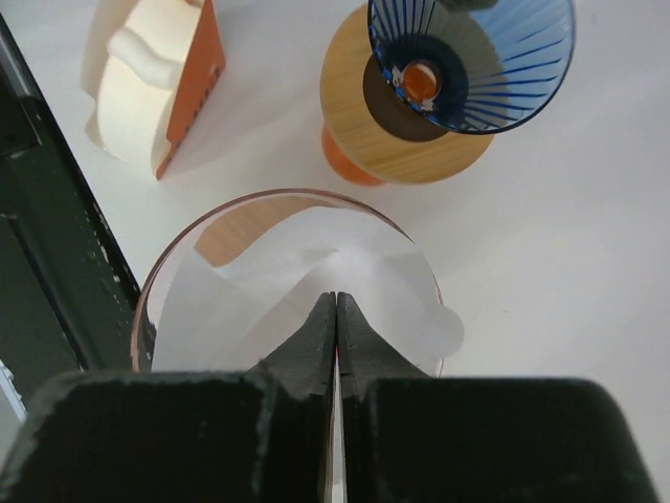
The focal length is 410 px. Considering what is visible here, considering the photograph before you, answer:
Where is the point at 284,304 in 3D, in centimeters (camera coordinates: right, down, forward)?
(-2.1, 1.9, 15.3)

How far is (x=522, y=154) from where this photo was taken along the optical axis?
0.416 meters

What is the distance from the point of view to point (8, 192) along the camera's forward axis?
1.155 ft

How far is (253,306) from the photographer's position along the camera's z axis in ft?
0.498

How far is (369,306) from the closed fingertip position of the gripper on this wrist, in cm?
1.3

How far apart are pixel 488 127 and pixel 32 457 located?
192mm

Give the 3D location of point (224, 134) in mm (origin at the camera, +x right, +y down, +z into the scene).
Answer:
(-106, -110, 376)

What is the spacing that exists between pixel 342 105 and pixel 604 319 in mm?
376

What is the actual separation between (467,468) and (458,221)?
40.0cm

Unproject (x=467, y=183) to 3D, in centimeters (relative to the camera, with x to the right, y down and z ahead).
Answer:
(12.8, -7.0, 41.0)

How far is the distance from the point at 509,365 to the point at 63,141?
1.574 feet

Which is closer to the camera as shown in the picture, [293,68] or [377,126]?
[377,126]

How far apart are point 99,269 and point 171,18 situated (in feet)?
0.742

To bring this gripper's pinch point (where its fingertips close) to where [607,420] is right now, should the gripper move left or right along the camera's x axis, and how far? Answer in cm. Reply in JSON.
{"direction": "right", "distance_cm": 2.2}

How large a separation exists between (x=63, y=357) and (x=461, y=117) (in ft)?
1.260

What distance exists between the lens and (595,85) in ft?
1.388

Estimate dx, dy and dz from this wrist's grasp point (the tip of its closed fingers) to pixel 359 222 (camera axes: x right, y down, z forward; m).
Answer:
(0.008, -0.028, 0.000)

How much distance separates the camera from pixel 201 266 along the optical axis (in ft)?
0.478

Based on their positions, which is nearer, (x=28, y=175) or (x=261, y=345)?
(x=261, y=345)

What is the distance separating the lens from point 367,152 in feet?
0.837

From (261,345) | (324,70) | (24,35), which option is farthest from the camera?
(24,35)

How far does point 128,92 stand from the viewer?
27.8cm

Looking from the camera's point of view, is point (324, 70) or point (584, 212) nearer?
point (324, 70)

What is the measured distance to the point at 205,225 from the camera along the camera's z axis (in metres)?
0.145

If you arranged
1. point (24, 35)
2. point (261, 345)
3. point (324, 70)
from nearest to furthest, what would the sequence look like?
1. point (261, 345)
2. point (324, 70)
3. point (24, 35)

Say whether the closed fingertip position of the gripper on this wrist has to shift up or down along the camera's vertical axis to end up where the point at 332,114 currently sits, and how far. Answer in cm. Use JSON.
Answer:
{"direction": "up", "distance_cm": 10.3}

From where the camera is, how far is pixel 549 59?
0.192 m
